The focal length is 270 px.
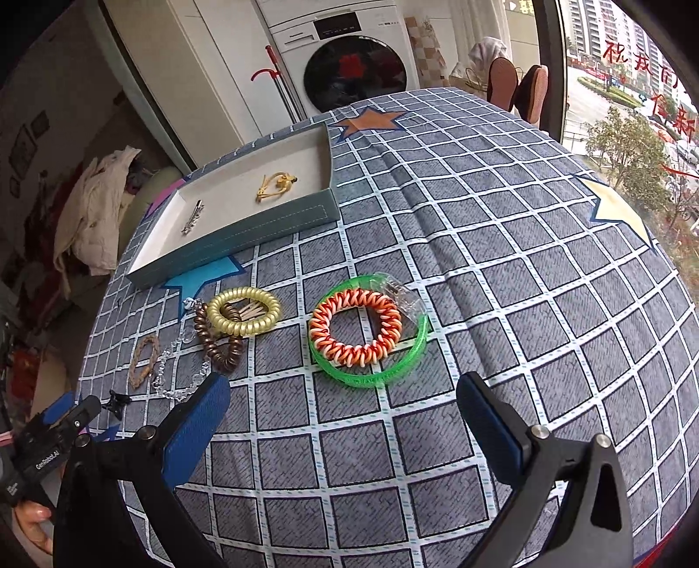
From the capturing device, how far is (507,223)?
18.7cm

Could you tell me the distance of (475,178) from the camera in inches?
9.00

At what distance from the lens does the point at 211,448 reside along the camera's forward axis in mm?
154

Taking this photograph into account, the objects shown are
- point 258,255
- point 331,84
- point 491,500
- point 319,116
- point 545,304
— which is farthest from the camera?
point 331,84

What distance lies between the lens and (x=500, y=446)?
0.212 feet

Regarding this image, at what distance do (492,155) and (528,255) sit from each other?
0.533ft

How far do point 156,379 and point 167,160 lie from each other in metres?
1.32

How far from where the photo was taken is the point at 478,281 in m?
0.17

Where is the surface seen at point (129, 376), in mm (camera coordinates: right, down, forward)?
(-228, 84, 213)

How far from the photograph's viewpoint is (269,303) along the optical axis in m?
0.20

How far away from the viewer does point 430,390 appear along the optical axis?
140mm

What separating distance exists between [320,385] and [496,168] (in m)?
0.27

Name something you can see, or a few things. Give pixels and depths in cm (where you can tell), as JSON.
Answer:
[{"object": "yellow coil tie", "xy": [243, 310]}, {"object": "teal tray", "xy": [245, 234], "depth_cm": 24.6}, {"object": "brown bead bracelet", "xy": [218, 341]}, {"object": "silver clip", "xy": [192, 218], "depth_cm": 33.5}, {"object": "green bangle", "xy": [355, 327]}]

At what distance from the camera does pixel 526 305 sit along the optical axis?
0.485 ft

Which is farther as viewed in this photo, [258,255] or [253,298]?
[258,255]

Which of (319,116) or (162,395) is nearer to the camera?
(162,395)

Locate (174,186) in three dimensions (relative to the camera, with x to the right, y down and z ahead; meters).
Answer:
(-0.400, -0.267, 0.512)

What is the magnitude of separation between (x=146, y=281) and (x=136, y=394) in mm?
151
